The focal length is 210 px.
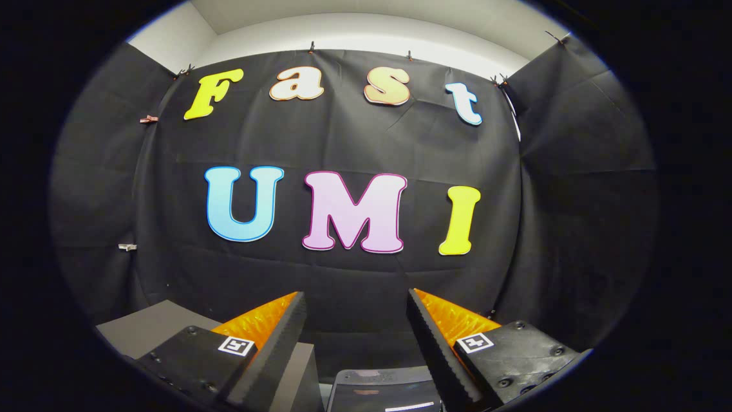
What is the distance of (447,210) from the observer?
76.1 cm

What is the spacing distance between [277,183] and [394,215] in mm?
429

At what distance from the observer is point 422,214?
0.746 metres

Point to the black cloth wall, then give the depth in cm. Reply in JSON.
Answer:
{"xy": [352, 142], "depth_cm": 73.1}

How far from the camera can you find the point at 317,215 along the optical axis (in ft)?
2.290

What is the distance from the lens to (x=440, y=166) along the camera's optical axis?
76.9 centimetres

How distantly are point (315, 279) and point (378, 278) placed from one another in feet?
0.731

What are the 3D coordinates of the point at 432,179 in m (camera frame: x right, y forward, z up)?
(0.252, 0.761, 0.113)

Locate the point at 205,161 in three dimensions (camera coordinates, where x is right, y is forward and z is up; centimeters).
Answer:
(-63.9, 64.6, 20.7)

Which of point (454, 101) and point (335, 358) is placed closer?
point (335, 358)

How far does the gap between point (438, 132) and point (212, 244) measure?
103.1 cm

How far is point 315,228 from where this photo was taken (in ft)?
2.279

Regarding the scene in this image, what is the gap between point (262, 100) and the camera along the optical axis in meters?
0.693

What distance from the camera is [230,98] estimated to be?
0.667 m

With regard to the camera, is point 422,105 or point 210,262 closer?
point 210,262

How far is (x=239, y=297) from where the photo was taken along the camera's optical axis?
2.075 feet

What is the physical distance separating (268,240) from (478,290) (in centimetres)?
88.5
